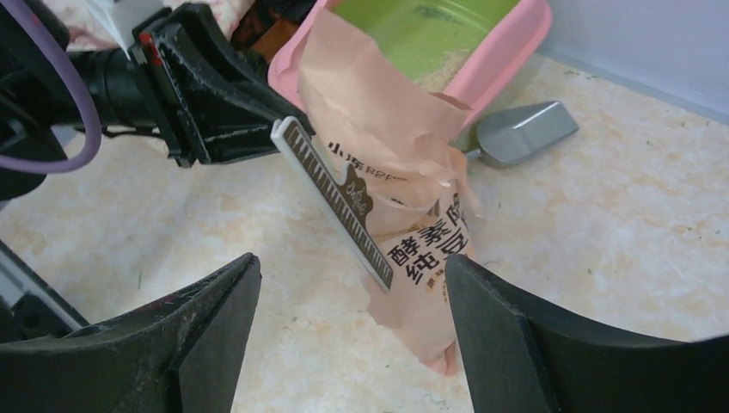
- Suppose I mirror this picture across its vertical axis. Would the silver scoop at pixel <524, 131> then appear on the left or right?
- Left
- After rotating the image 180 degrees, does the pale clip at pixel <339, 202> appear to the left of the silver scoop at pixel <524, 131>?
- No
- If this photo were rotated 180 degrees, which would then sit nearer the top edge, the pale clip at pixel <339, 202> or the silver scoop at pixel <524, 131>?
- The pale clip
